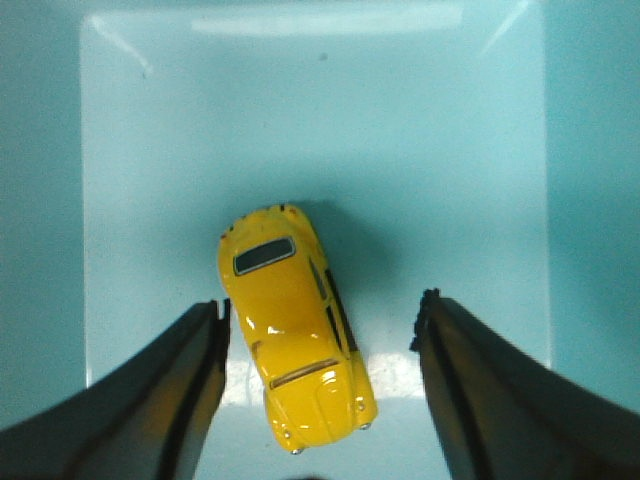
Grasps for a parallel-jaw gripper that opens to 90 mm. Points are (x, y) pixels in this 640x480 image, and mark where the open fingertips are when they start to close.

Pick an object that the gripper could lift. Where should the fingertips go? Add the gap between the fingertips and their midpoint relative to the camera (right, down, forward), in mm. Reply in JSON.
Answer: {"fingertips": [[231, 339], [364, 290]], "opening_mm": 64, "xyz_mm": [-10, 44, 222]}

